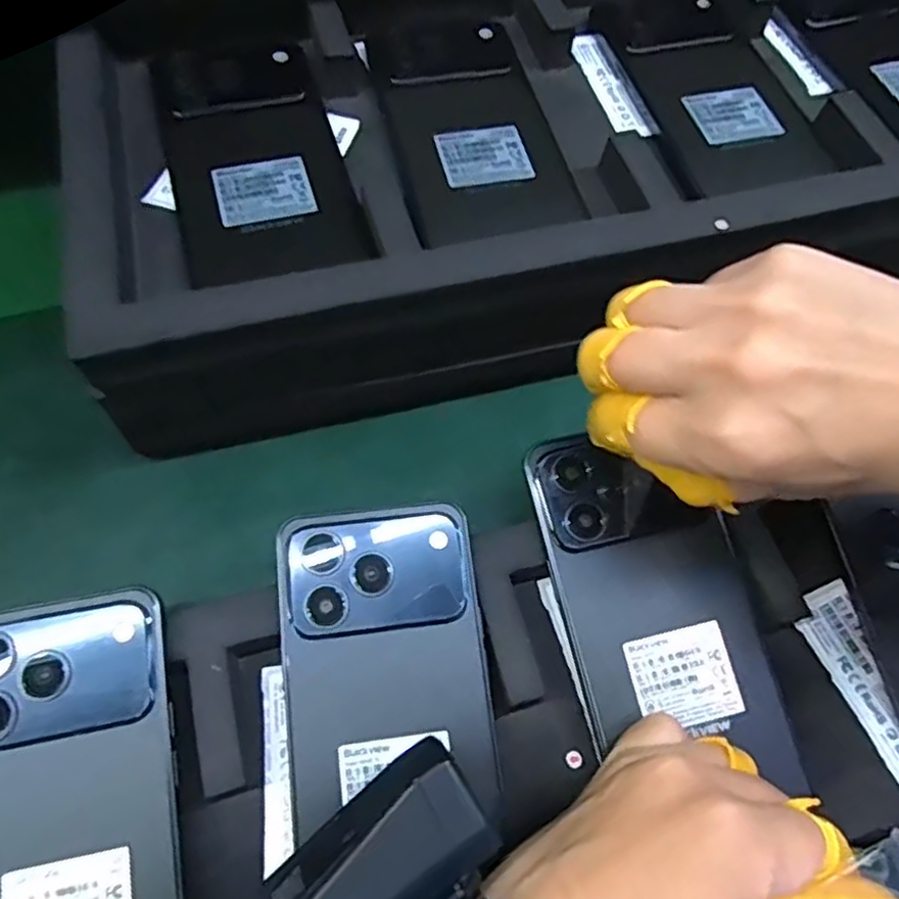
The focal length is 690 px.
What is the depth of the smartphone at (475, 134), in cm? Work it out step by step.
Edge pixels: (442, 20), (504, 234)
Real size across the view ≈ 10.7 cm
Size in the image = √((504 - 442)² + (234 - 20)²) = 223 px
Distance from the camera = focal length · real size / size in the image = 690 · 10.7 / 223 = 33.1 cm
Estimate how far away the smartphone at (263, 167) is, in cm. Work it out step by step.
Edge pixels: (236, 49), (281, 275)
Real size across the view ≈ 10.4 cm
Size in the image = √((281 - 236)² + (275 - 49)²) = 230 px
Distance from the camera = focal length · real size / size in the image = 690 · 10.4 / 230 = 31.2 cm
